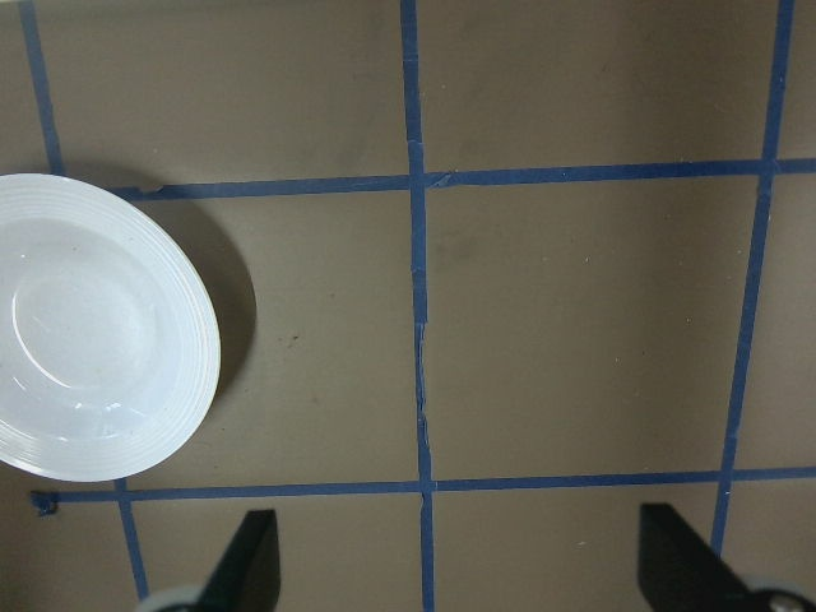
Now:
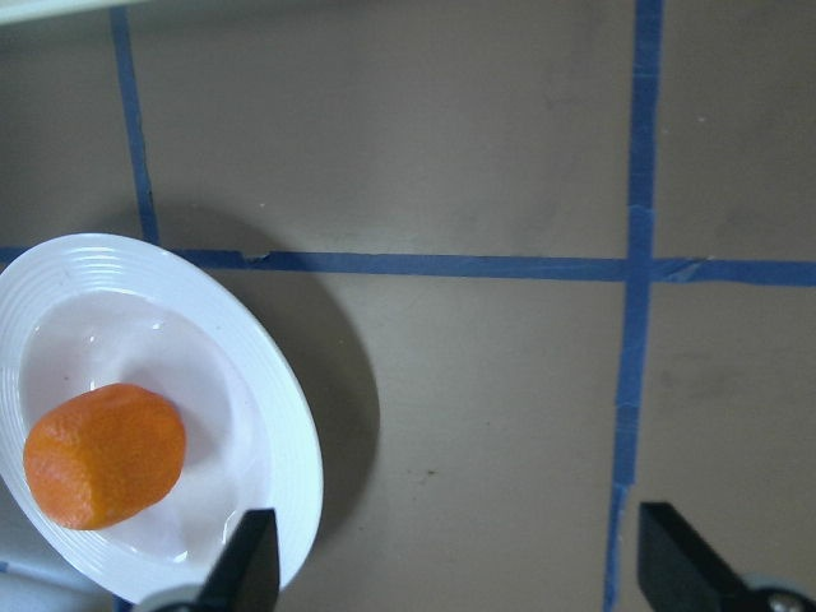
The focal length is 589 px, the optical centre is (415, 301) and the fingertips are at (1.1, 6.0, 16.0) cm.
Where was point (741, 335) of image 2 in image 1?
[477, 217]
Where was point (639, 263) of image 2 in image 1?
[417, 176]
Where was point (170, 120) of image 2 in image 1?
[74, 89]
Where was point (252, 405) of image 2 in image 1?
[159, 297]
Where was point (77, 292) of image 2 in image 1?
[12, 219]
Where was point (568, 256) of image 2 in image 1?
[374, 175]
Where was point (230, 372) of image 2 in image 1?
[140, 274]
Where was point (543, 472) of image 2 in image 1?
[371, 323]
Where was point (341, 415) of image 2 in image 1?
[224, 303]
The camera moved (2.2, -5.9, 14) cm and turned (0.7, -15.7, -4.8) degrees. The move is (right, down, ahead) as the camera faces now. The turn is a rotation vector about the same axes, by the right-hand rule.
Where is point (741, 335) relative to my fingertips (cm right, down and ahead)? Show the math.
Match in image 1: (477, 217)
Lens distortion: small
Corrected for the turn = (477, 217) rotated by (-0.7, 15.7, 4.8) degrees = (656, 232)
Disparity in y = 232 - 335 = -103 px
Pixels from centre = 232 - 301 = -69 px
Depth = (focal length * move down - pixels from centre * move ahead) / disparity = (589 * (-5.9) - (-69) * 14) / (-103) = (-3475.1 - (-966)) / (-103) = -2509.1 / (-103) = 24.4 cm
Right of the camera = (x - centre x) * depth / focal length = (741 - 415) * 24.4 / 589 = 13.5 cm
Down from the camera = (y - centre y) * depth / focal length = (335 - 301) * 24.4 / 589 = 1.4 cm
Offset = (right, down, depth) - fingertips = (13.5, 1.4, 24.4) - (1.1, 6.0, 16.0) = (12.4, -4.6, 8.4) cm
Between the fingers? no
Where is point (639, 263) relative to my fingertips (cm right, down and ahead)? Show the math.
Match in image 1: (417, 176)
Lens distortion: small
Corrected for the turn = (417, 176) rotated by (-0.7, 15.7, 4.8) degrees = (593, 186)
Disparity in y = 186 - 263 = -77 px
Pixels from centre = 186 - 301 = -115 px
Depth = (focal length * move down - pixels from centre * move ahead) / disparity = (589 * (-5.9) - (-115) * 14) / (-77) = (-3475.1 - (-1610)) / (-77) = -1865.1 / (-77) = 24.2 cm
Right of the camera = (x - centre x) * depth / focal length = (639 - 415) * 24.2 / 589 = 9.2 cm
Down from the camera = (y - centre y) * depth / focal length = (263 - 301) * 24.2 / 589 = -1.6 cm
Offset = (right, down, depth) - fingertips = (9.2, -1.6, 24.2) - (1.1, 6.0, 16.0) = (8.1, -7.6, 8.2) cm
Between the fingers? no
